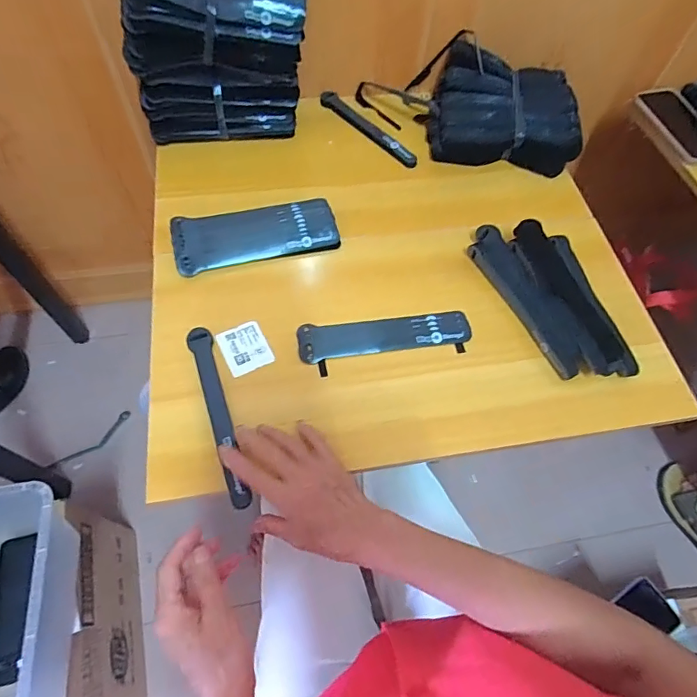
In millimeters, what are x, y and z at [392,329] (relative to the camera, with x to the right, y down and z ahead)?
(52, -23, 546)

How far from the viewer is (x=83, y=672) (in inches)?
23.22

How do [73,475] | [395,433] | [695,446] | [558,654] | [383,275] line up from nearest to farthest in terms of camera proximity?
[558,654]
[395,433]
[383,275]
[73,475]
[695,446]

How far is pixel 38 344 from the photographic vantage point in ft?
3.494

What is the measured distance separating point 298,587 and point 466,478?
0.548 metres

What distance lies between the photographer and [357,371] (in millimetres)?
520

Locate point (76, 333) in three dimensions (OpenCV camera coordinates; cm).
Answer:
(-59.7, -3.3, 102.2)

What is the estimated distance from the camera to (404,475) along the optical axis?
22.16 inches

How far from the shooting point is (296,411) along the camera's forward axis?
0.493 meters

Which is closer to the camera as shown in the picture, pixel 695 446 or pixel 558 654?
pixel 558 654

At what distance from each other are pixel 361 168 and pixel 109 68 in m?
0.381

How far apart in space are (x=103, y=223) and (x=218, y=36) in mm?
638

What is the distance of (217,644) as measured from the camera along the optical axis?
1.115ft

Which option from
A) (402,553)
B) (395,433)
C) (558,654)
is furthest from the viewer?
(395,433)

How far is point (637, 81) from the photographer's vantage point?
815mm

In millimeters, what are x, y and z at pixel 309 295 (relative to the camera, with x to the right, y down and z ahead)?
(-47, -63, 553)

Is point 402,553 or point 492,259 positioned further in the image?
point 492,259

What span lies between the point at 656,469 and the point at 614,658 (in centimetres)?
86.8

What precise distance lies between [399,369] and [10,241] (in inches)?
28.68

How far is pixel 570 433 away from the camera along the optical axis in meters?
0.522

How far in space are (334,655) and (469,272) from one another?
0.460 m

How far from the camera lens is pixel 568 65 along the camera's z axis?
0.817 m

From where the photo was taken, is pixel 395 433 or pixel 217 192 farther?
pixel 217 192
